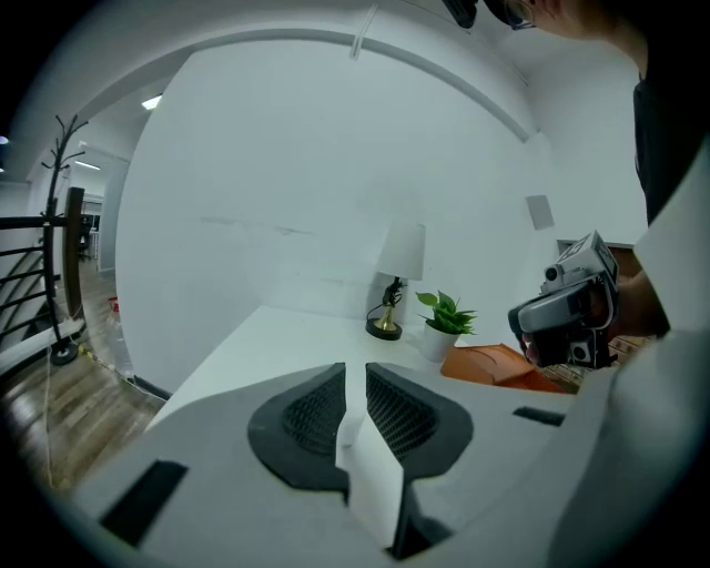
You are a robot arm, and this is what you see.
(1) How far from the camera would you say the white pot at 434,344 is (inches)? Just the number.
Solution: 16.9
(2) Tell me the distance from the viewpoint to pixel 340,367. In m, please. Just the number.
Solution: 0.101
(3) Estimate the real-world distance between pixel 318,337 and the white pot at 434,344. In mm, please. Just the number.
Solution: 325
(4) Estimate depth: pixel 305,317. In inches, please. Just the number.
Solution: 22.1
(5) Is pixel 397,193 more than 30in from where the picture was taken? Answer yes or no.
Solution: No
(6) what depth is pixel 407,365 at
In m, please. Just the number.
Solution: 0.400
